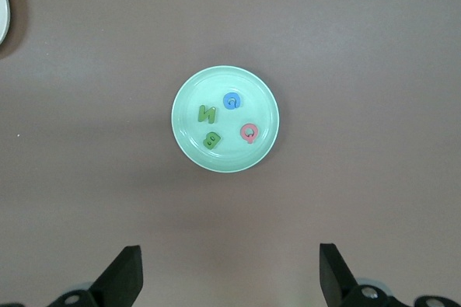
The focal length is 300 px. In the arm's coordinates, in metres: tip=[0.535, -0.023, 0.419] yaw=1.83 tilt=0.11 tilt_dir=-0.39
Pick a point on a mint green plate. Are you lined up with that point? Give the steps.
Mint green plate: pixel (225, 119)
Where the gripper would land: (257, 127)
Error right in the picture ≈ -0.060 m
Error up in the picture ≈ 0.016 m
Picture right, in the arm's axes = (cos(yaw), sin(yaw)) = (cos(1.83), sin(1.83)) = (-0.256, 0.967)
Picture up, in the arm's axes = (-sin(yaw), cos(yaw)) = (-0.967, -0.256)
Move = error right · picture right + error up · picture up = -0.060 · (-0.256, 0.967) + 0.016 · (-0.967, -0.256) = (0.000, -0.062) m
New position = tip + move = (0.535, -0.023) + (0.000, -0.062) = (0.535, -0.085) m
Length of the move = √(0.000² + (-0.062)²) = 0.062 m
Lined up (within 0.02 m)? 0.062 ≥ 0.02, so no
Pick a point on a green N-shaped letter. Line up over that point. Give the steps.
Green N-shaped letter: pixel (210, 113)
Where the gripper would land: (257, 127)
Error right in the picture ≈ -0.089 m
Error up in the picture ≈ 0.027 m
Picture right, in the arm's axes = (cos(yaw), sin(yaw)) = (cos(1.83), sin(1.83)) = (-0.256, 0.967)
Picture up, in the arm's axes = (-sin(yaw), cos(yaw)) = (-0.967, -0.256)
Move = error right · picture right + error up · picture up = -0.089 · (-0.256, 0.967) + 0.027 · (-0.967, -0.256) = (-0.003, -0.093) m
New position = tip + move = (0.535, -0.023) + (-0.003, -0.093) = (0.532, -0.116) m
Length of the move = √((-0.003)² + (-0.093)²) = 0.093 m
Already lined up (within 0.02 m)? 0.093 ≥ 0.02, so no
